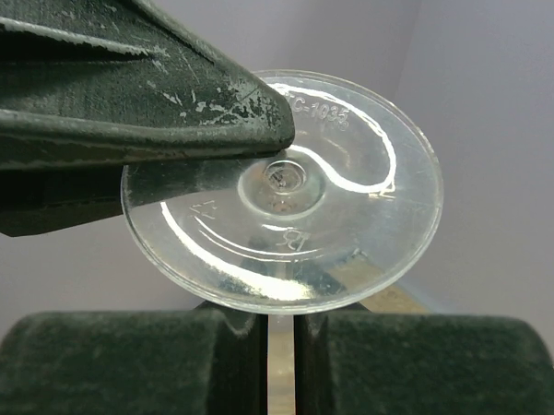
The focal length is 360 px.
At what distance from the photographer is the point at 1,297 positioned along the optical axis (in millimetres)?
497

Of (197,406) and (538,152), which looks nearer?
(197,406)

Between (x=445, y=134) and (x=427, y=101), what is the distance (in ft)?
0.246

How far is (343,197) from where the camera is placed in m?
0.094

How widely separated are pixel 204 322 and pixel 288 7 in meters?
0.592

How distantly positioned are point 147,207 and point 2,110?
3.4 centimetres

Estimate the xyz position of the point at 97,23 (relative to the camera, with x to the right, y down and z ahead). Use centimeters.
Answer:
(-3.9, -4.0, 7.8)

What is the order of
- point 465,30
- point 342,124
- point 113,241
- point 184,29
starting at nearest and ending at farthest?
point 184,29 → point 342,124 → point 113,241 → point 465,30

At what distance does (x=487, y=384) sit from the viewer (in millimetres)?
31

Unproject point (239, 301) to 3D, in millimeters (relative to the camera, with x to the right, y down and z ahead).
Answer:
(-8, 20, 78)

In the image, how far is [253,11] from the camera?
1.679ft

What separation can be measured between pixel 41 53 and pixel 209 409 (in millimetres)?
75

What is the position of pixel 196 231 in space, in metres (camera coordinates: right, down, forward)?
(-0.019, 0.006, 0.087)

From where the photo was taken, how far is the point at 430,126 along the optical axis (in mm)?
714

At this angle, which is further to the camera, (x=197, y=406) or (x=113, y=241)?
(x=113, y=241)

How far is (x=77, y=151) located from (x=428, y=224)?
7.7cm

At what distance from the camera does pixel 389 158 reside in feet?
0.322

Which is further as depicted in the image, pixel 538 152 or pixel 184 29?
pixel 538 152

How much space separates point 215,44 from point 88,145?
1.617 ft

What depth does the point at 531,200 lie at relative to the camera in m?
0.598

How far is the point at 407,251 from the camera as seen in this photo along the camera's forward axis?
0.084 m

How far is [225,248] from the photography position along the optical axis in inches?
3.36

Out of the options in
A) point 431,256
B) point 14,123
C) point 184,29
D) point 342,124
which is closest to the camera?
point 14,123
